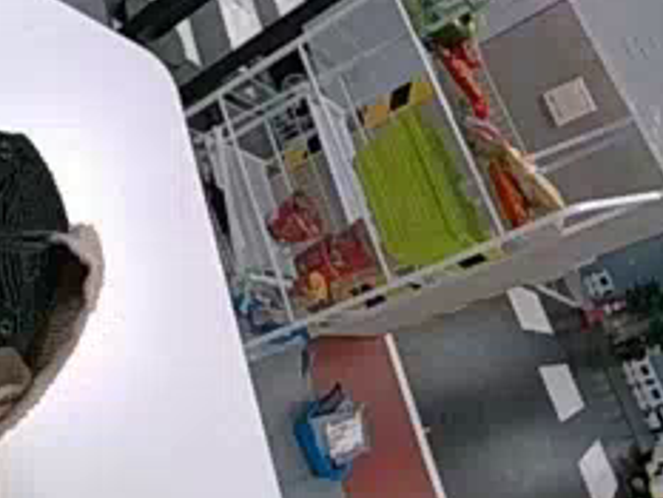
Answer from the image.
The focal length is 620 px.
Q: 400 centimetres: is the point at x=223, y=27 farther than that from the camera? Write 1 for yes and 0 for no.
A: 0
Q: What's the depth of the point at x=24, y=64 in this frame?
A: 44.8 centimetres
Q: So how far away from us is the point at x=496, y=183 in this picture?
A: 139.8 centimetres
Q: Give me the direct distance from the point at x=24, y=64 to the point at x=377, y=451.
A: 235.1 centimetres
